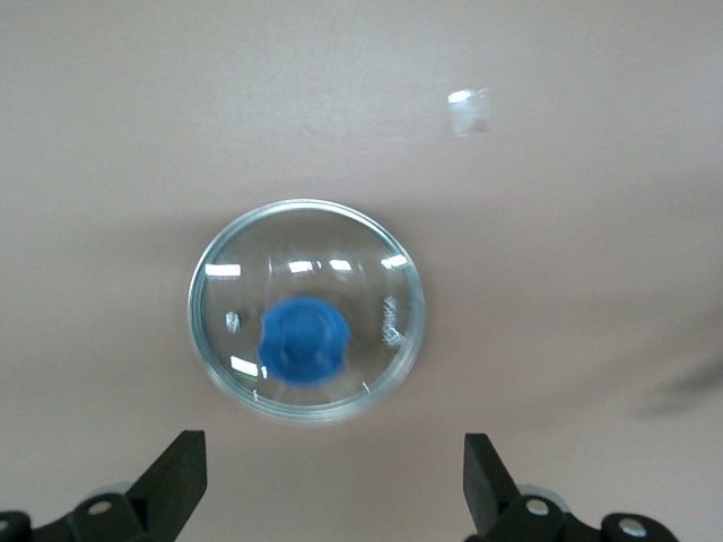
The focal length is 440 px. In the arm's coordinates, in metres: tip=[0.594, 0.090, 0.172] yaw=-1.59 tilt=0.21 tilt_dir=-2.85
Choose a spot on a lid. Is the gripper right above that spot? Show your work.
Lid: at (307, 302)
Spot straight below the gripper: (336, 315)
Offset right in the image ~ -0.018 m
Offset up in the image ~ 0.011 m
Image right, in the arm's axes = (cos(yaw), sin(yaw)) = (cos(-1.59), sin(-1.59)) = (-0.019, -1.000)
Image up, in the arm's axes = (-sin(yaw), cos(yaw)) = (1.000, -0.019)
Move = offset right * image right + offset up * image up = -0.018 * (-0.019, -1.000) + 0.011 * (1.000, -0.019) = (0.011, 0.018) m
Target = tip + move = (0.594, 0.090) + (0.011, 0.018) = (0.605, 0.108) m
Distance to move = sqrt(0.011**2 + 0.018**2) = 0.021 m
Lined up (within 0.02 m)? 0.021 >= 0.02, so no
